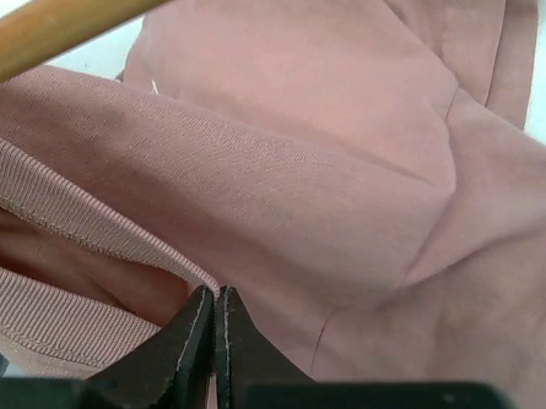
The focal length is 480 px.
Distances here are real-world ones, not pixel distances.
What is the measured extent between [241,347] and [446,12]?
190 millimetres

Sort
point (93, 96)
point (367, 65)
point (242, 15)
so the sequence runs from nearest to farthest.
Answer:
point (93, 96), point (367, 65), point (242, 15)

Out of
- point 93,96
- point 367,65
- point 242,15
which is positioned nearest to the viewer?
point 93,96

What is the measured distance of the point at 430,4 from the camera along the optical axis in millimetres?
227

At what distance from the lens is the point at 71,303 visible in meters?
0.126

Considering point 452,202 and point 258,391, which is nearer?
point 258,391

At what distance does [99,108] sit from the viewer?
0.155 m

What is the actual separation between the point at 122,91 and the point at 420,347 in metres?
0.148

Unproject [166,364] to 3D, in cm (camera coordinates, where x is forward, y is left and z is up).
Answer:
(8.4, 1.9, -2.9)

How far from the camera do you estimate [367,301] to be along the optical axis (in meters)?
0.188

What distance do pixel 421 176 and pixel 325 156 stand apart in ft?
0.142

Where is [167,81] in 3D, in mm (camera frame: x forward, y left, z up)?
(267, 58, 67)

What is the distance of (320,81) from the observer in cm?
22.9

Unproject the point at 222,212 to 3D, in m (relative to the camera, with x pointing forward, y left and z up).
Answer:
(0.166, 0.017, -0.003)

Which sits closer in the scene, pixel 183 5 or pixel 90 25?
pixel 90 25

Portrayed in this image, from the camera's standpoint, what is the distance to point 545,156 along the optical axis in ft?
0.615

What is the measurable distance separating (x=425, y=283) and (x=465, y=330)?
0.90 inches

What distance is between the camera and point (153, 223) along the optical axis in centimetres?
16.9

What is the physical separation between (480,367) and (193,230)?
11.7cm

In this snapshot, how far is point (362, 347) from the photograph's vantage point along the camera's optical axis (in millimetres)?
195

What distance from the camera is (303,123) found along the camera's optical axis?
8.85 inches

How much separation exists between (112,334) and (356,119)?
13.9cm

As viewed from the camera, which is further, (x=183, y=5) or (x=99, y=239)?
(x=183, y=5)
